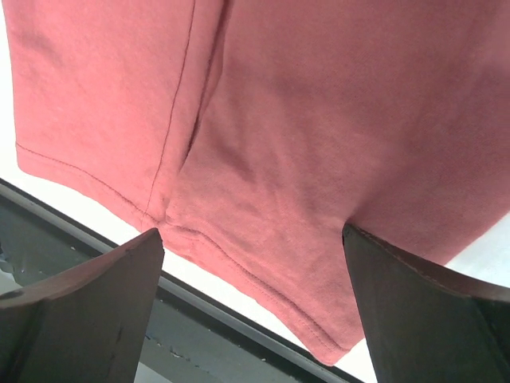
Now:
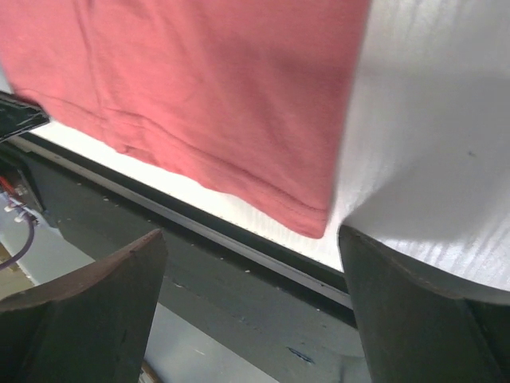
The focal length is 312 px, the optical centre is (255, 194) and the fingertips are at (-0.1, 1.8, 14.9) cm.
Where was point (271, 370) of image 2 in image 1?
out of view
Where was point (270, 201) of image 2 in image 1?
[307, 332]
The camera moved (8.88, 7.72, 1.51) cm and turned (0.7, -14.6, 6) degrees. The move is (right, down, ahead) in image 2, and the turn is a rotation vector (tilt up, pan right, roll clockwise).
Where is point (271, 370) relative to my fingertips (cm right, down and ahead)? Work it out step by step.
Same point in image 1: out of view, so can't triangulate
Depth by eye ~ 28.1 cm
Right of the camera ~ 1.4 cm
Down from the camera ~ 16.0 cm
From the fingertips = (right, down, depth) - fingertips = (1.4, 16.0, 28.1) - (-0.1, 1.8, 14.9) = (1.5, 14.2, 13.2) cm
If I closed now, would that point be between the fingertips? no
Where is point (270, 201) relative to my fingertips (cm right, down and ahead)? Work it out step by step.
Same point in image 1: (307, 332)
Lens distortion: small
Without the rotation = (307, 332) rotated by (-0.7, 14.6, -6) degrees = (411, 338)
Disparity in x = 411 - 270 = 141 px
Pixels from centre = 411 - 255 = 156 px
Depth = (focal length * move right - pixels from centre * move ahead) / disparity = (312 * 8.88 - 156 * 1.51) / 141 = (2770.56 - 235.56) / 141 = 2535 / 141 = 18.0 cm
Right of the camera = (x - centre x) * depth / focal length = (270 - 255) * 18.0 / 312 = 0.9 cm
Down from the camera = (y - centre y) * depth / focal length = (201 - 194) * 18.0 / 312 = 0.4 cm
From the fingertips = (right, down, depth) - fingertips = (0.9, 0.4, 18.0) - (-0.1, 1.8, 14.9) = (1.0, -1.4, 3.1) cm
If I closed now, would that point be between the fingertips? no
